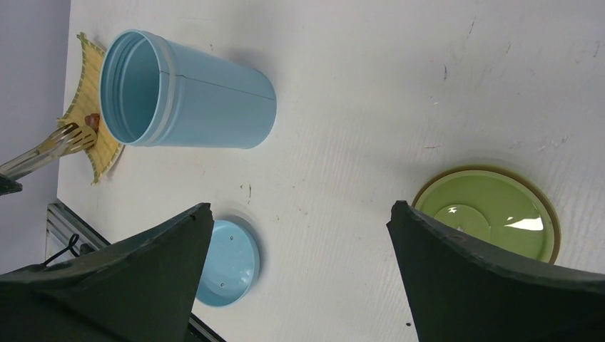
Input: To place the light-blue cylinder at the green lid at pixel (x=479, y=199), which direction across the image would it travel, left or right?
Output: Right.
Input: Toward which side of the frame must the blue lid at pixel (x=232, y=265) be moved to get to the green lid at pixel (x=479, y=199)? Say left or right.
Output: Right.
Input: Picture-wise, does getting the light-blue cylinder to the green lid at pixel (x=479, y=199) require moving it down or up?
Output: Down.
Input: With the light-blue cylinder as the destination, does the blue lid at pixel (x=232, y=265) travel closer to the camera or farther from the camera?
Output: Closer.
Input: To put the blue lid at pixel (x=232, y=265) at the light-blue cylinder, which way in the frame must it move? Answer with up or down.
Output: Up.
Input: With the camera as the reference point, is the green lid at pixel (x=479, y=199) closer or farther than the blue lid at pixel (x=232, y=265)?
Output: Closer.
